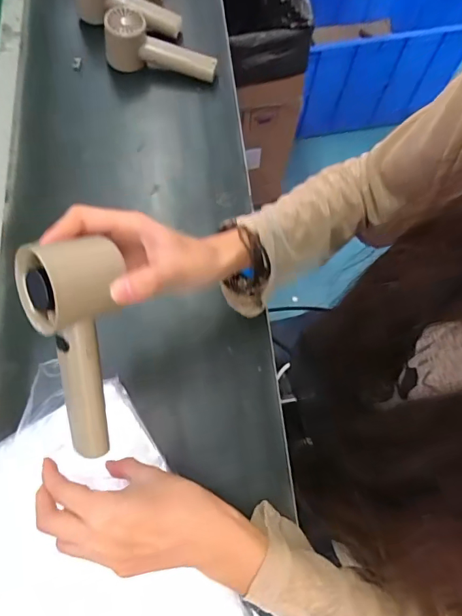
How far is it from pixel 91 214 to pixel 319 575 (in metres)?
0.309

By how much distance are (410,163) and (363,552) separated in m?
0.303

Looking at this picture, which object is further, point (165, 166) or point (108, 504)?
point (165, 166)

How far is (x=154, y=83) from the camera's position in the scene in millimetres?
603

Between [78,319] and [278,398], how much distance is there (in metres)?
0.303

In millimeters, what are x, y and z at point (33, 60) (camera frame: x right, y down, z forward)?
(-283, -351, 591)

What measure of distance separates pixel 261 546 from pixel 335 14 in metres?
1.730

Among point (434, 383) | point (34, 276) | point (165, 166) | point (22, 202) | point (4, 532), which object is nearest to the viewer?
point (34, 276)

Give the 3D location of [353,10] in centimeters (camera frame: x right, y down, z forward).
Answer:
(41.3, -103.4, 154.3)

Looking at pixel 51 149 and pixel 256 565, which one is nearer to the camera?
pixel 256 565

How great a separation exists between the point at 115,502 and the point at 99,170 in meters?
0.407

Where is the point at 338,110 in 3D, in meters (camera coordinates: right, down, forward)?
(0.326, -0.621, 1.386)

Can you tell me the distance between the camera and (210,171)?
1.820ft

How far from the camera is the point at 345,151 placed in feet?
5.018

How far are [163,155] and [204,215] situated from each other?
104 millimetres

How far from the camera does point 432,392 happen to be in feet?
0.966

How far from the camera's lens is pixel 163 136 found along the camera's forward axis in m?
0.573

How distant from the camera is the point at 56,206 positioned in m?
0.512

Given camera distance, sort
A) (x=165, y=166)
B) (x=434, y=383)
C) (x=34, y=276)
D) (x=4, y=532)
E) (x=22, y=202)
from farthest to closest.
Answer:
1. (x=165, y=166)
2. (x=22, y=202)
3. (x=4, y=532)
4. (x=434, y=383)
5. (x=34, y=276)

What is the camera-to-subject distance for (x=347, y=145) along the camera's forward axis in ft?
4.962

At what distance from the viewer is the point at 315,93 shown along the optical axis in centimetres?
131.5

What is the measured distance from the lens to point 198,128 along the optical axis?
0.579m

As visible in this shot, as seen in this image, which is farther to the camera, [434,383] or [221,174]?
[221,174]
